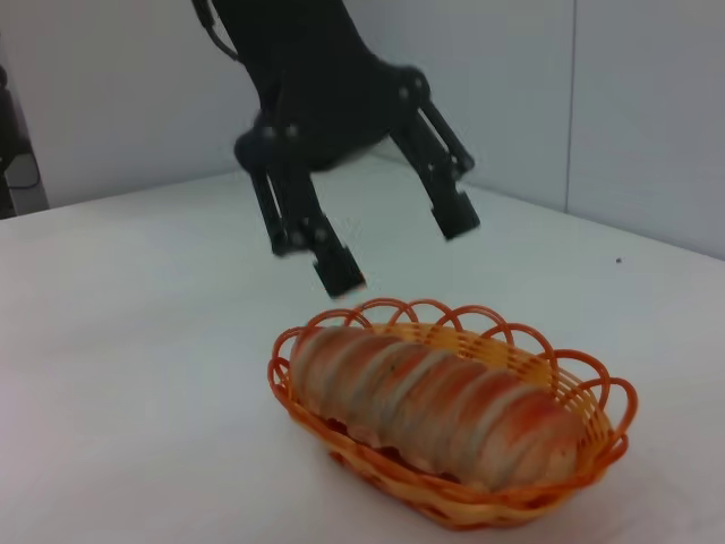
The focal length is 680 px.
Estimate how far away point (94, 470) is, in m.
0.346
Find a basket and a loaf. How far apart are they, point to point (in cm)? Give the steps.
Basket: at (457, 507), depth ≈ 26.4 cm
Loaf: at (461, 419), depth ≈ 27.1 cm
Gap in the image plane ≈ 3.2 cm
Depth gap = 27.1 − 26.4 = 0.7 cm
Straight-line distance = √(gap in the image plane² + depth gap²) = √(3.2² + 0.7²) = 3.3 cm
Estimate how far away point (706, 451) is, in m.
0.324
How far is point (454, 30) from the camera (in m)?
0.733
